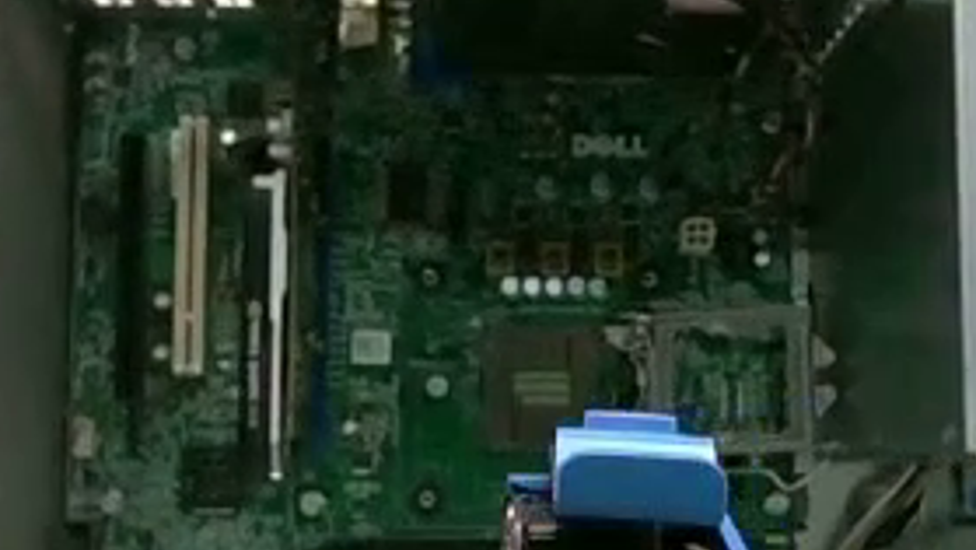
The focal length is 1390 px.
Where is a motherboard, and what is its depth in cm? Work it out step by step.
Position in the image: (369, 246)
Opposite edges: (70, 354), (811, 366)
Apparent size = √((811 − 70)² + (366 − 354)²) = 741 px
Actual size ≈ 24.7 cm
Depth = focal length × actual size / apparent size = 1390 × 24.7 / 741 = 46.3 cm
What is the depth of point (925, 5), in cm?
36.2
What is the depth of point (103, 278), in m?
0.466
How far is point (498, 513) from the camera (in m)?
0.466
